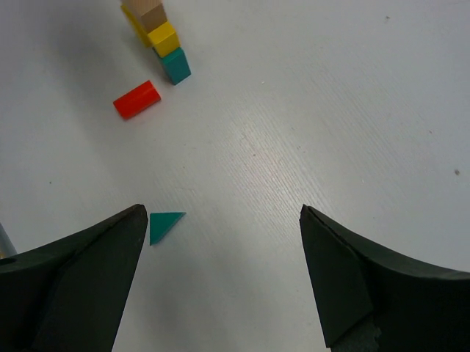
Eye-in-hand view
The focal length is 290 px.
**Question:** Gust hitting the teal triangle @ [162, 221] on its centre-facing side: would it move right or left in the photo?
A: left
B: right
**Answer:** A

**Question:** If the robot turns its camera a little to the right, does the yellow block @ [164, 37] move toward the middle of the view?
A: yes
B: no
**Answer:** B

